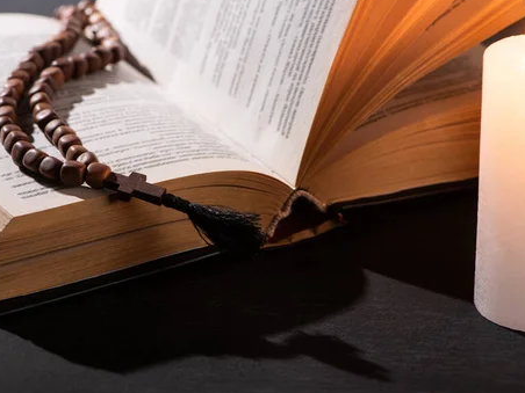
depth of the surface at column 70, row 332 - 72 centimetres
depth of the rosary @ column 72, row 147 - 78 centimetres
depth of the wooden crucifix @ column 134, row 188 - 75 centimetres
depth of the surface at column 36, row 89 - 85 centimetres
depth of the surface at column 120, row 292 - 75 centimetres
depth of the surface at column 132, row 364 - 69 centimetres
